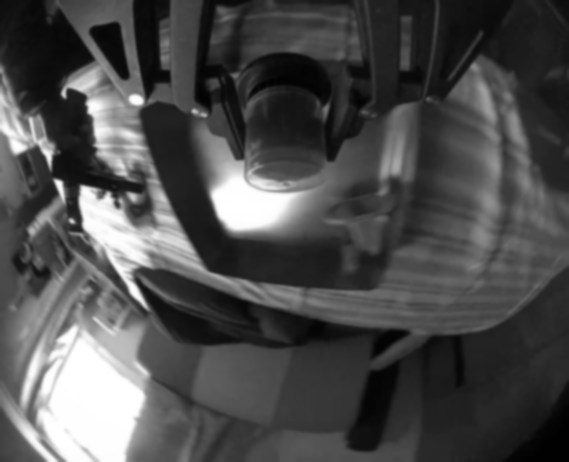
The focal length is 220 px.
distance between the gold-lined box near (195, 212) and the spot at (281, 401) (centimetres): 90
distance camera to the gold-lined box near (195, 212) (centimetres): 31
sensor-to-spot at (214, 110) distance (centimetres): 7
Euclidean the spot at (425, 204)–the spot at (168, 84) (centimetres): 29
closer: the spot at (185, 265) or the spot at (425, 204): spot at (425, 204)
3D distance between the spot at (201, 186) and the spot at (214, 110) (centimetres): 25
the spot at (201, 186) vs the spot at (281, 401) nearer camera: spot at (201, 186)
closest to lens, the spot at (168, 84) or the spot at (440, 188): spot at (168, 84)
